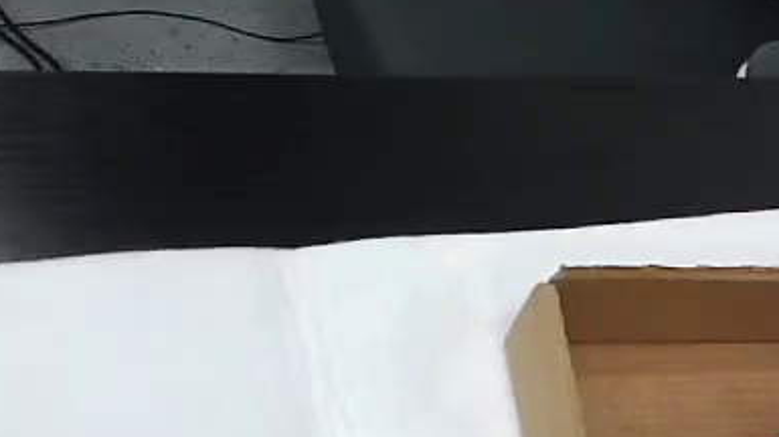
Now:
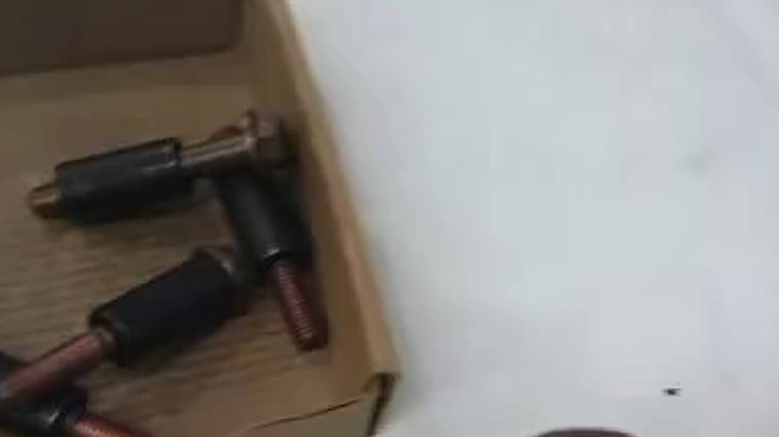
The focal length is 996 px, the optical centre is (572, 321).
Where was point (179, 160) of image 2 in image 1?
out of view
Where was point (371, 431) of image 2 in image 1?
out of view
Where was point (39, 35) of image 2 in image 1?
[736, 323]
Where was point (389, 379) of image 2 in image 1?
out of view
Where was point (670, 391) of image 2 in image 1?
out of view
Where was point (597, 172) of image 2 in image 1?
out of view
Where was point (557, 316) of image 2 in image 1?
out of view
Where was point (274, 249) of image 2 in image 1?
out of view
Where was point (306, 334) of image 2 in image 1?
out of view
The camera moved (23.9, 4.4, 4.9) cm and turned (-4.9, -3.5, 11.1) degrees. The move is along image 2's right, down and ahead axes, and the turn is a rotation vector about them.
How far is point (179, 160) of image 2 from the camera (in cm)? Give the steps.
Same point in image 1: out of view, so can't triangulate
Depth by eye ≈ 29.1 cm
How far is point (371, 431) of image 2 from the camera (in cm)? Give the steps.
Same point in image 1: out of view, so can't triangulate
Depth by eye ≈ 28.6 cm
